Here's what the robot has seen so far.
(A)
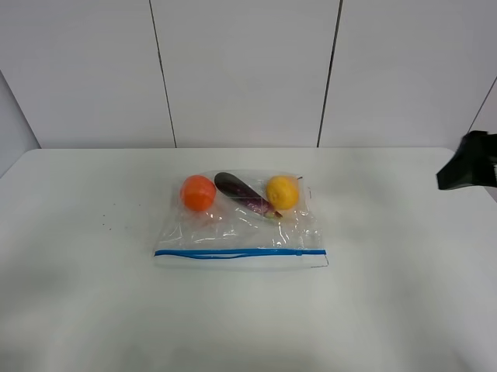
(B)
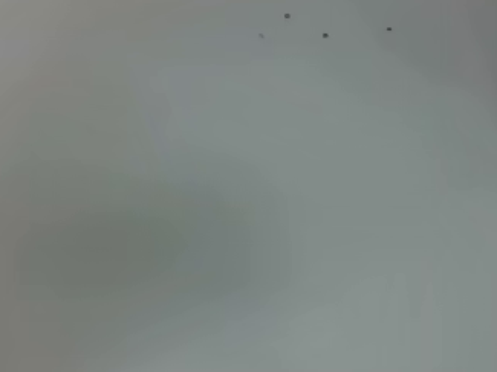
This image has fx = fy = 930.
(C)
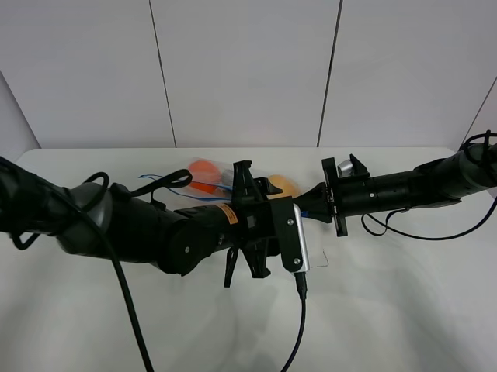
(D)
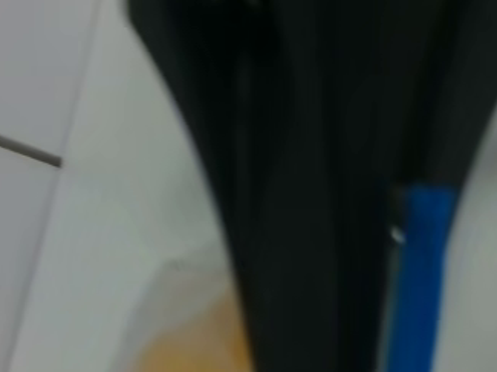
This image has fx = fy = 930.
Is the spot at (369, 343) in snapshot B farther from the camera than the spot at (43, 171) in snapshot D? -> nope
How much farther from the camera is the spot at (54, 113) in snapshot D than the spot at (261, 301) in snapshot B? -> 322 millimetres
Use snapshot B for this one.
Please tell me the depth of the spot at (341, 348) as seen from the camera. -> approx. 326 millimetres
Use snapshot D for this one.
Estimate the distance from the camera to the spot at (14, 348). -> approx. 605 millimetres
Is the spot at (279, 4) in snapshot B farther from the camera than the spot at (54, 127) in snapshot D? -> nope
